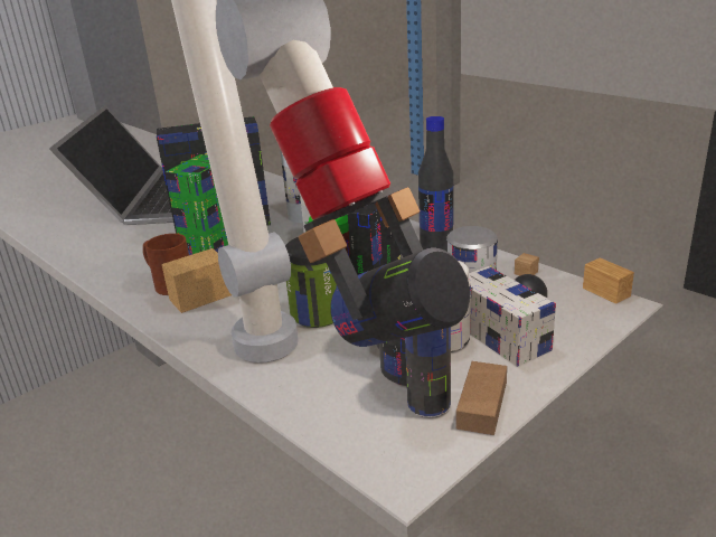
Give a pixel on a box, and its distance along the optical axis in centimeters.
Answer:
(195, 281), 107.8 centimeters

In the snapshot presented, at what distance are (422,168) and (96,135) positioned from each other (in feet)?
2.51

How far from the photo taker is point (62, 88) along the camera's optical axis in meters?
2.22

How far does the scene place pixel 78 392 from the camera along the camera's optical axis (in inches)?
95.56

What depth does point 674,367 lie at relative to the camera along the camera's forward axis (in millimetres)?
2339

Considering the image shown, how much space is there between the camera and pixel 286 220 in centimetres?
138.3

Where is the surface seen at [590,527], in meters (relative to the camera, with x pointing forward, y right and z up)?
(1.775, 0.596, -0.665)

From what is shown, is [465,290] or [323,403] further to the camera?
[323,403]

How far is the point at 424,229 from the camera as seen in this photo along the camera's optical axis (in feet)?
3.96

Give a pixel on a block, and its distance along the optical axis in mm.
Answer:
(608,280), 1027 mm

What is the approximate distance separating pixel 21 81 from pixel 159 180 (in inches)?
33.97

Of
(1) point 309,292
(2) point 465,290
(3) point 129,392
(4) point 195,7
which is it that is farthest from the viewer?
(3) point 129,392

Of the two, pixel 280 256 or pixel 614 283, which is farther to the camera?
pixel 614 283

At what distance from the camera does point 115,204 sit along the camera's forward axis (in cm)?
141.7

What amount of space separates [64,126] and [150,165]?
678 millimetres

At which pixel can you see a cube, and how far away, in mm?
[526, 264], 1106 mm

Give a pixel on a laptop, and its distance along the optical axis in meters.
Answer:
(115, 169), 1.494 meters

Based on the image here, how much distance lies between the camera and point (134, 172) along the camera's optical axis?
1.56m

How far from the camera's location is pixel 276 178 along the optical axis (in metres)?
1.61

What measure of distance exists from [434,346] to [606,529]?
4.166ft

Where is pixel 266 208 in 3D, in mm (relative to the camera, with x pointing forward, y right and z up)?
(1351, -178, 117)
